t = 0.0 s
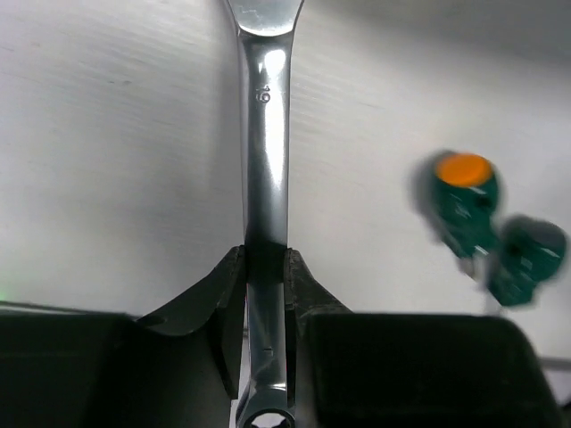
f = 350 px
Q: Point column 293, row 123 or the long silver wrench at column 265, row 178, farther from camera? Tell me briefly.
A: Point column 293, row 123 is farther.
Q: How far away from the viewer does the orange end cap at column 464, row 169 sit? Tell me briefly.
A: I'd say 16.8 centimetres.
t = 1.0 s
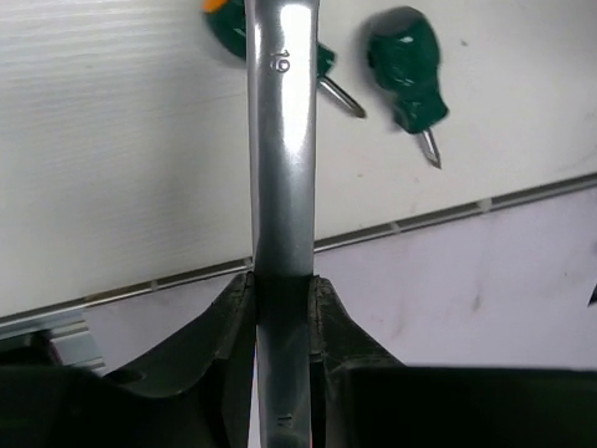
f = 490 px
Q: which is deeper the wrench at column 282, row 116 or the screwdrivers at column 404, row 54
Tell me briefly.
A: Farther: the screwdrivers
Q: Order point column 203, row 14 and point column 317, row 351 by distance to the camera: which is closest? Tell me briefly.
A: point column 317, row 351
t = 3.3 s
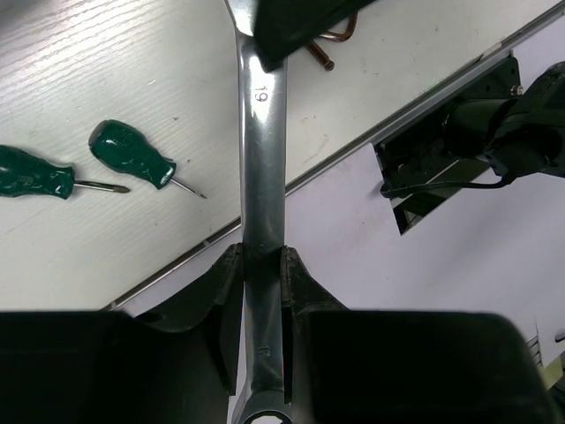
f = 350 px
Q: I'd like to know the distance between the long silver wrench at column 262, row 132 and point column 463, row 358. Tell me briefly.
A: About 11.0 centimetres apart.
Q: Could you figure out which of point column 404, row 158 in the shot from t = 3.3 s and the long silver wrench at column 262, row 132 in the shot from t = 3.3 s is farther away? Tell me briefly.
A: The farther one is point column 404, row 158 in the shot from t = 3.3 s.
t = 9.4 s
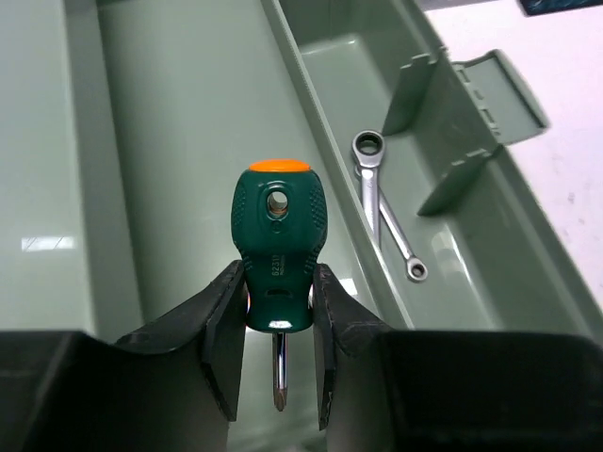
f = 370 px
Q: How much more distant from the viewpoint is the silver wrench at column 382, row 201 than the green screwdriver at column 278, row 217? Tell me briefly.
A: 26.0 centimetres farther.
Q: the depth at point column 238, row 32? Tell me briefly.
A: Point column 238, row 32 sits about 30.5 centimetres away.
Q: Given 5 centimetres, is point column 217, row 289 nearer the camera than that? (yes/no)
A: no
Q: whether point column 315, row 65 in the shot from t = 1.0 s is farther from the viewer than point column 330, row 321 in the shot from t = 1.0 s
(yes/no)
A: yes
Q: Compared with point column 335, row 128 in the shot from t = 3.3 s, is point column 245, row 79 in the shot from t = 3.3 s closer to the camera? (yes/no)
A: yes
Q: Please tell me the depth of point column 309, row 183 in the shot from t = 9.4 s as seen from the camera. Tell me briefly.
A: Its depth is about 12.0 centimetres.
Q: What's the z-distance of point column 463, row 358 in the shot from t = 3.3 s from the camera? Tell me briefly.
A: I'd say 3.1 centimetres.
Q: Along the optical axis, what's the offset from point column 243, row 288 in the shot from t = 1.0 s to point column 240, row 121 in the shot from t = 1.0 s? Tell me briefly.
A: Close to 11.3 centimetres.
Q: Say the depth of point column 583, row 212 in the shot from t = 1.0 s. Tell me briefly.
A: The depth is 34.9 centimetres.
